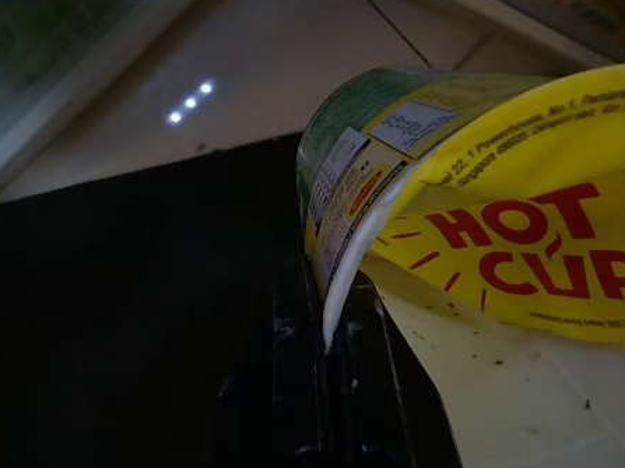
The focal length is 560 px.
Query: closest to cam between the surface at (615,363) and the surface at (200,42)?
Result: The surface at (615,363).
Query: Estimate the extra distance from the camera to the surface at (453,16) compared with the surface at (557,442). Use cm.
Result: ~51.5 cm.
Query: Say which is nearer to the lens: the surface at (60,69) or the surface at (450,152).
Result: The surface at (450,152).
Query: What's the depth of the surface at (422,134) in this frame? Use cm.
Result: ~8.2 cm.
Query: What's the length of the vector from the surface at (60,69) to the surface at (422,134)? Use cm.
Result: ~51.8 cm.
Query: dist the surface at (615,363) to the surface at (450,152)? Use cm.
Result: ~8.9 cm.
